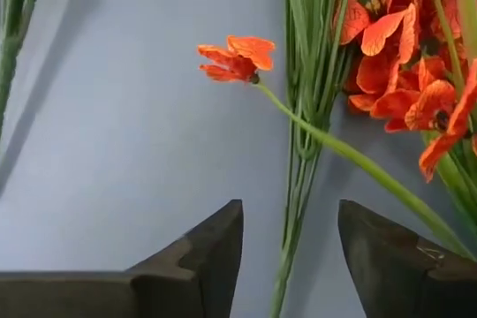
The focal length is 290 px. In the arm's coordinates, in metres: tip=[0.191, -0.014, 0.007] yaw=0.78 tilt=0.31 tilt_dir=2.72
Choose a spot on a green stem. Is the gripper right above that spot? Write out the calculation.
Green stem: at (338, 146)
Where the gripper would land: (293, 200)
Error right in the image ~ 0.019 m
Error up in the image ~ 0.025 m
Image right, in the arm's axes = (cos(yaw), sin(yaw)) = (cos(0.78), sin(0.78)) = (0.711, 0.703)
Image up, in the arm's axes = (-sin(yaw), cos(yaw)) = (-0.703, 0.711)
Move = error right * image right + error up * image up = 0.019 * (0.711, 0.703) + 0.025 * (-0.703, 0.711) = (-0.004, 0.031) m
Target = tip + move = (0.191, -0.014) + (-0.004, 0.031) = (0.187, 0.017) m
Distance to move = sqrt((-0.004)**2 + 0.031**2) = 0.031 m
Lined up (within 0.02 m)? 0.031 >= 0.02, so no
